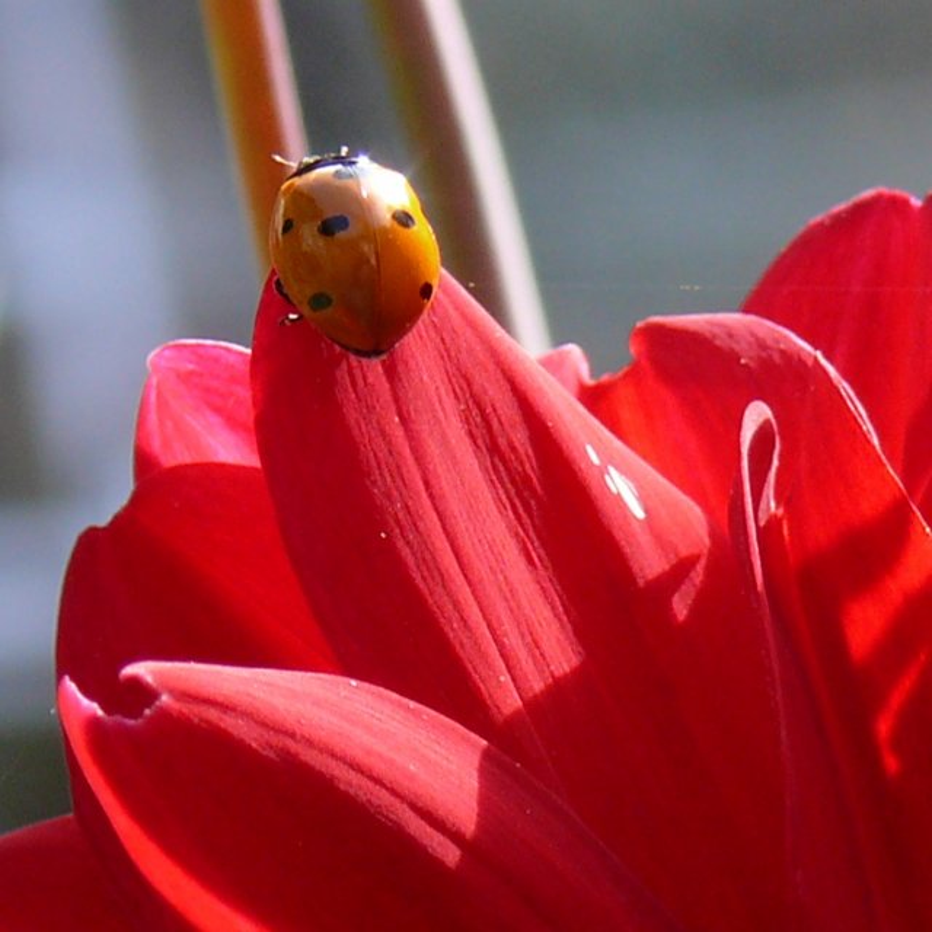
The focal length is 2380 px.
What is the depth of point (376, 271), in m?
0.086
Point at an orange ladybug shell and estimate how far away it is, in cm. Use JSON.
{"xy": [354, 251], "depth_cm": 8.7}
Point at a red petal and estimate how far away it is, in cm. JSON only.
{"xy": [524, 584], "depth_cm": 7.3}
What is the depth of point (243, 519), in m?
0.077
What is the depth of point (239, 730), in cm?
6.4
